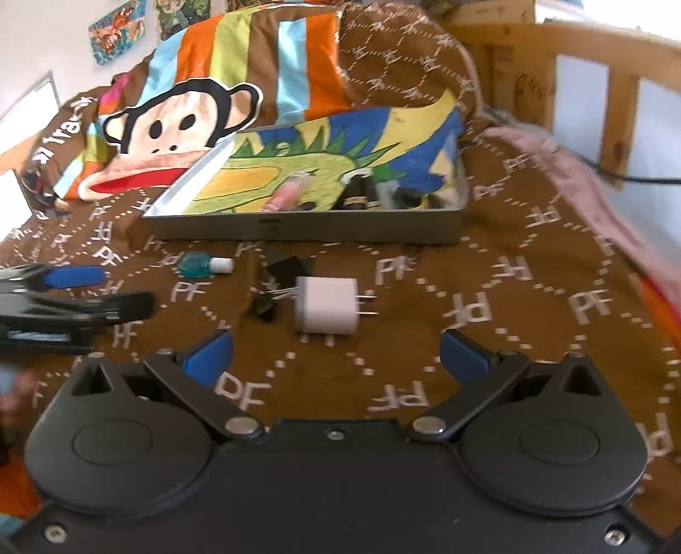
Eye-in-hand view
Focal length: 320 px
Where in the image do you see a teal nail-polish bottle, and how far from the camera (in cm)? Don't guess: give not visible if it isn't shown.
[204, 264], 30.1cm

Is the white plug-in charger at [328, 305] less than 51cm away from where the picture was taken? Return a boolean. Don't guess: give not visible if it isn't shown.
True

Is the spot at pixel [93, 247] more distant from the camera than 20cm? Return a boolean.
True

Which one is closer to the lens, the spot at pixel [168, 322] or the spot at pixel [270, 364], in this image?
I'd say the spot at pixel [270, 364].

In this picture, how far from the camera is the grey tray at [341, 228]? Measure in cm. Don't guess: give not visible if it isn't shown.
Looks like 30.8cm.

